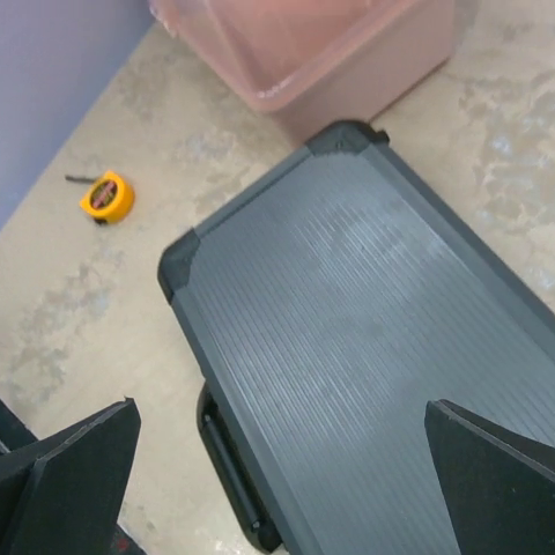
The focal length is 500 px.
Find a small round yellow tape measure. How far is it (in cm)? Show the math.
Pixel: (109, 199)
Opposite edges: (92, 216), (125, 183)
Span in pixels = sqrt((125 - 92)^2 + (216 - 183)^2) = 47 px
Actual span ≈ 5.4 cm
Distance from the camera = focal length * actual span / span in pixels = 500 * 5.4 / 47 = 57.4 cm
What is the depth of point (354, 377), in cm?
31.2
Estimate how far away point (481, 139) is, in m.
0.454
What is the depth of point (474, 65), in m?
0.488
